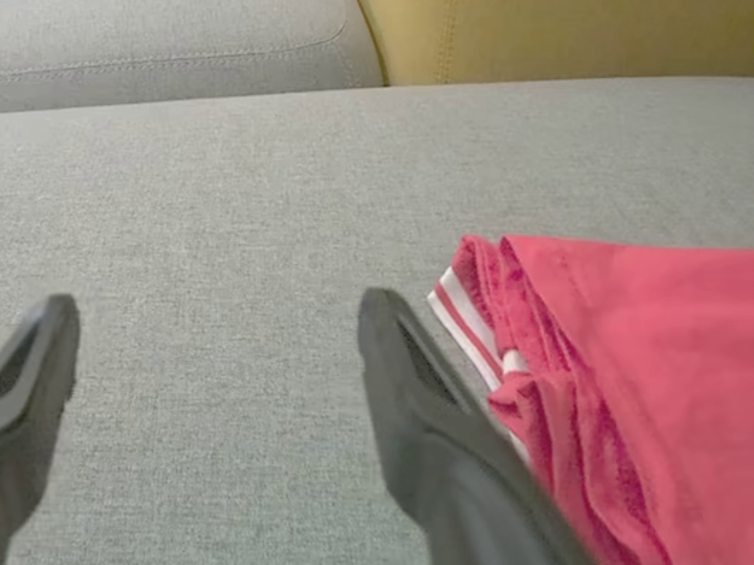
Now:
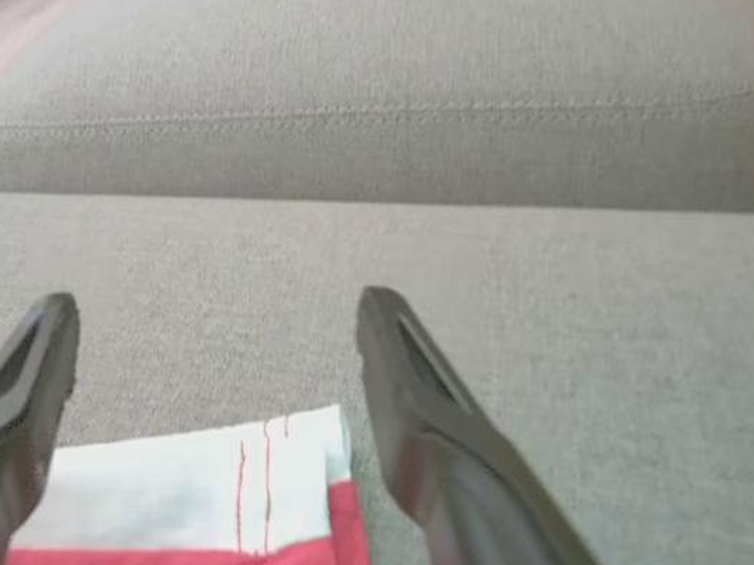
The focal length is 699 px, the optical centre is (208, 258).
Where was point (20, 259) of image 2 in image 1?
out of view
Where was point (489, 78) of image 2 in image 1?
[179, 40]
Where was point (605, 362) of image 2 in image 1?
[192, 135]
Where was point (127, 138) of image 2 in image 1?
out of view
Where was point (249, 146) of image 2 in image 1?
[33, 91]
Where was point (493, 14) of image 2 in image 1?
[181, 2]
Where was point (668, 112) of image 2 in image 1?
[277, 55]
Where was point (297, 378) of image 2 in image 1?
[62, 156]
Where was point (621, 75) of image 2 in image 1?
[251, 35]
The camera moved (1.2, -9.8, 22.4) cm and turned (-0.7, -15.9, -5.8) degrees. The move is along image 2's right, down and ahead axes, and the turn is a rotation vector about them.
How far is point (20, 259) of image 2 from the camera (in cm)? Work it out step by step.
Match in image 1: out of view, so can't triangulate
Estimated depth ≈ 26.9 cm
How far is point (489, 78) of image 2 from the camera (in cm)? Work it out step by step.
Match in image 1: (179, 40)
Lens distortion: small
With the camera's turn undone = (179, 40) rotated by (0.7, 15.9, 5.8) degrees = (400, 32)
Parallax in x = 400 - 489 = -89 px
Pixels from centre = 400 - 208 = 192 px
Depth = (focal length · move right - pixels from centre · move ahead) / parallax = (699 · 1.2 - 192 · 22.4) / (-89) = (838.8 - 4300.8) / (-89) = -3462 / (-89) = 38.9 cm
